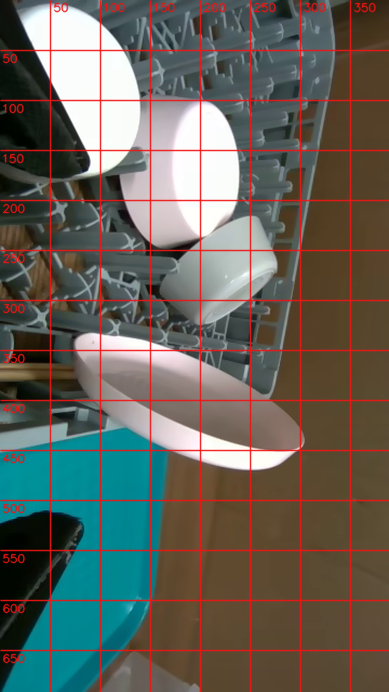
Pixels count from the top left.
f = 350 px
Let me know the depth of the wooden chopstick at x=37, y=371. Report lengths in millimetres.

About 248 millimetres

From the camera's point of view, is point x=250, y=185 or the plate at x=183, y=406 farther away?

Point x=250, y=185

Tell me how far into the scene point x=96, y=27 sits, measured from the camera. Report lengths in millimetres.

About 135 millimetres

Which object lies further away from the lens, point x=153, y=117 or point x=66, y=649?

Point x=66, y=649

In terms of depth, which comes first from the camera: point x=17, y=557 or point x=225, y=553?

Point x=17, y=557

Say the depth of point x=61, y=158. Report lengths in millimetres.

About 86 millimetres

